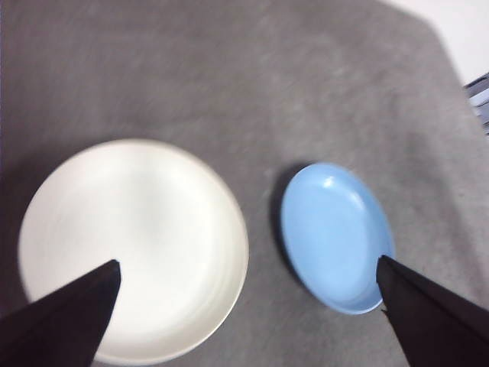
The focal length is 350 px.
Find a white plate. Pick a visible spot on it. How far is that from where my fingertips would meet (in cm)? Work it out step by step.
Where the fingertips would meet: at (253, 267), depth ≈ 12.3 cm
White plate: at (134, 248), depth ≈ 33.2 cm
Forward = object depth - fingertip depth = 33.2 - 12.3 = 20.9 cm
Right of the fingertips ≈ -11.2 cm
Down from the fingertips ≈ 3.2 cm
Straight-line distance = √(forward² + right² + down²) = √(20.9² + (-11.2)² + 3.2²) = 23.9 cm
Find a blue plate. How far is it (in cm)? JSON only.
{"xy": [336, 236], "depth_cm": 47.7}
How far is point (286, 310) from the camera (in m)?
0.400
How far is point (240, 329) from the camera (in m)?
0.362
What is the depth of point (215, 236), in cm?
38.3
